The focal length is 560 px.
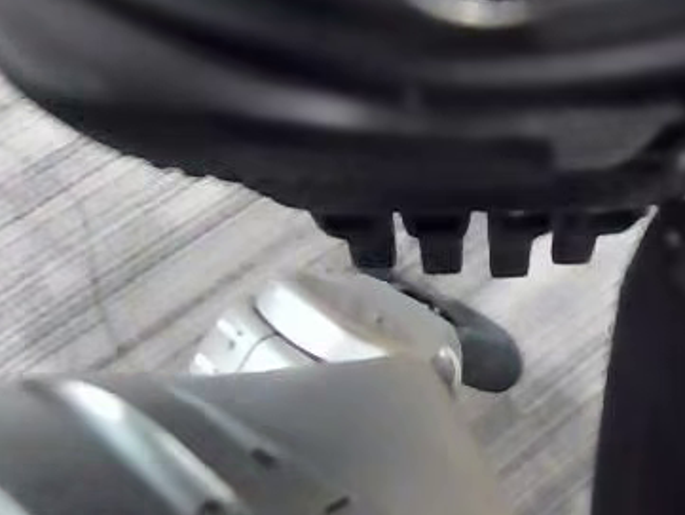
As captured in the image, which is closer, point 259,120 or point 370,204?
point 259,120

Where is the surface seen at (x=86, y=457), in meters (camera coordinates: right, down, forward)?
(-0.032, 0.026, 0.082)

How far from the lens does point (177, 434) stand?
8.9 centimetres

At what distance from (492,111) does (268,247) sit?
0.56 meters

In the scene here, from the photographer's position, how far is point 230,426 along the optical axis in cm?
9.5

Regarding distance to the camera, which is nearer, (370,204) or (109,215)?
(370,204)

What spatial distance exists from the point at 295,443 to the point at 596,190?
6.4cm

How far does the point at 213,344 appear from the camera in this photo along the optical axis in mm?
226

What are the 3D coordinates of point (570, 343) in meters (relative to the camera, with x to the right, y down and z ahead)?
(0.250, 0.095, 0.589)

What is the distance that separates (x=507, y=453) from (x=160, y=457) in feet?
1.94

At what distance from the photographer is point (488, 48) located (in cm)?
4.5

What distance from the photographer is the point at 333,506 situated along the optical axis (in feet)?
0.28

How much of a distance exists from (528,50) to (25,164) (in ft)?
2.13

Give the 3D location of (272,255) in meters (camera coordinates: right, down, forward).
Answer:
(-0.067, -0.001, 0.606)

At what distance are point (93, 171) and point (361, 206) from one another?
585 millimetres

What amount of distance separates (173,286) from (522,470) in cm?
41.9

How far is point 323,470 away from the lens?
93mm

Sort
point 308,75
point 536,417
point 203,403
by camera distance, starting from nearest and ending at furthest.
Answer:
point 308,75
point 203,403
point 536,417

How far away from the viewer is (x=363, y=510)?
0.288 feet

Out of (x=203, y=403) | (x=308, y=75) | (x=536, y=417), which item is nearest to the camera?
(x=308, y=75)

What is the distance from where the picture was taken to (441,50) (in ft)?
0.15

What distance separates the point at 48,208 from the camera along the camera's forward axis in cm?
61.7

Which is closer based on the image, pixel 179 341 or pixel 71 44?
pixel 71 44
